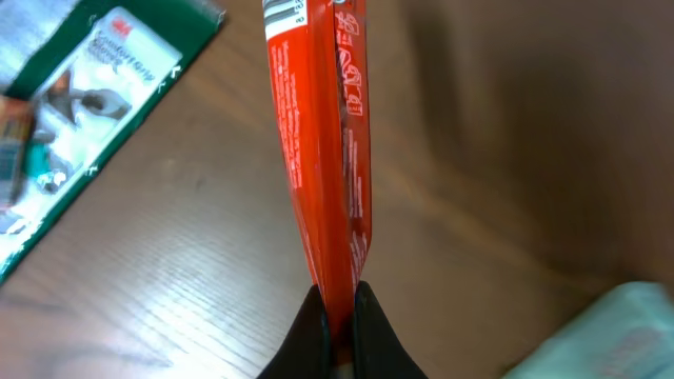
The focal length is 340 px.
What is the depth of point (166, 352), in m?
0.24
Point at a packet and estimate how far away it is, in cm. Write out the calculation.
Pixel: (314, 27)
Opposite edges: (286, 170), (369, 167)
Size in pixels = sqrt((369 - 286)**2 + (170 - 167)**2) = 83 px
Actual size ~ 2.2 cm
Depth = focal length * actual size / size in pixels = 340 * 2.2 / 83 = 9.0 cm
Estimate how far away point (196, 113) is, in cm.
25.3
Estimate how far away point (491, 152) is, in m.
0.26
